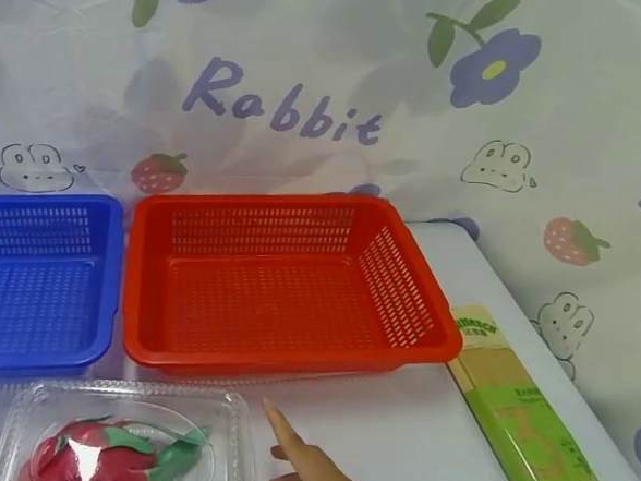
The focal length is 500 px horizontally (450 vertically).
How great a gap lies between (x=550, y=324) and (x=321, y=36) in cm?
52.5

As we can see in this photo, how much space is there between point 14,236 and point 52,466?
357 mm

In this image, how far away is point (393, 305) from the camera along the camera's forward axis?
0.668m

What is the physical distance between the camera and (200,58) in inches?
19.97

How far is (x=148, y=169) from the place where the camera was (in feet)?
1.999

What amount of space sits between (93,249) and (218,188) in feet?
0.657

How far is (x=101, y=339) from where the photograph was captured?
482 mm

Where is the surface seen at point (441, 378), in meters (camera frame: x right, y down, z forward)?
(0.132, 0.174, 0.658)

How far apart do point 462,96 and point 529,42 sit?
3.55 inches

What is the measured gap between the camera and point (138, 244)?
1.882 ft

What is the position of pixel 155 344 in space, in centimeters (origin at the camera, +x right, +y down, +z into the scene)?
(-19.8, 14.1, 60.1)

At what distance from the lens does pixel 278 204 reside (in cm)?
68.0

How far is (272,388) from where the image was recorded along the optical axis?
1.958ft

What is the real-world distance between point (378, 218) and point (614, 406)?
332mm

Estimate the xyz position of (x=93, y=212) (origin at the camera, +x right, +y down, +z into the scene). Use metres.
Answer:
(-0.294, -0.038, 0.618)

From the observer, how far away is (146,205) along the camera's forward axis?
0.609 m

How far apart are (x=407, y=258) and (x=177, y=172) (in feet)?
1.003

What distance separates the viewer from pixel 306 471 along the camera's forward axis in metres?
0.410
